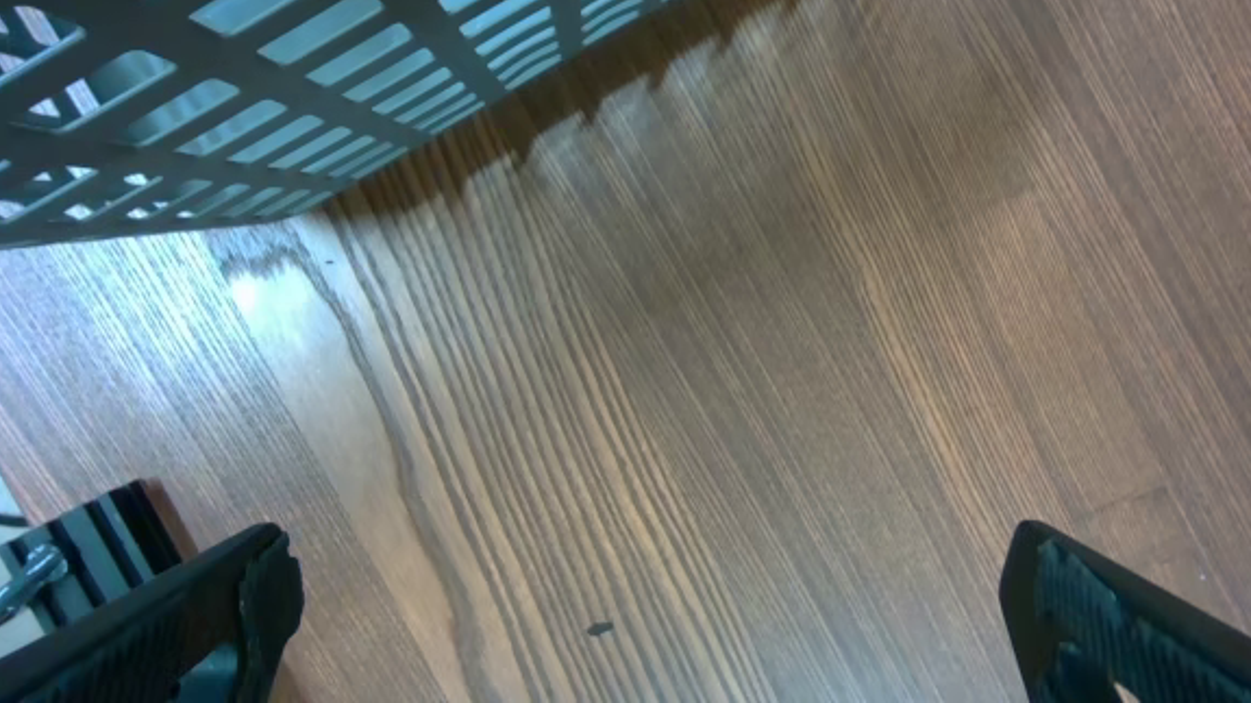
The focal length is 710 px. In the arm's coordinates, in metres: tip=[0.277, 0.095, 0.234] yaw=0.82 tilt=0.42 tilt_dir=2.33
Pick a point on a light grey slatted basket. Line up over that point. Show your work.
Light grey slatted basket: pixel (212, 62)
Going straight down, the gripper lands at: (636, 366)
Offset right in the image ~ -0.084 m
Offset up in the image ~ 0.081 m
Image right, in the arm's axes = (cos(yaw), sin(yaw)) = (cos(0.82), sin(0.82)) = (0.682, 0.731)
Image up, in the arm's axes = (-sin(yaw), cos(yaw)) = (-0.731, 0.682)
Move = offset right * image right + offset up * image up = -0.084 * (0.682, 0.731) + 0.081 * (-0.731, 0.682) = (-0.116, -0.006) m
Goal = tip + move = (0.277, 0.095) + (-0.116, -0.006) = (0.161, 0.089) m
Length of the move = sqrt((-0.116)**2 + (-0.006)**2) = 0.116 m
Already lined up (within 0.02 m)? 0.116 >= 0.02, so no
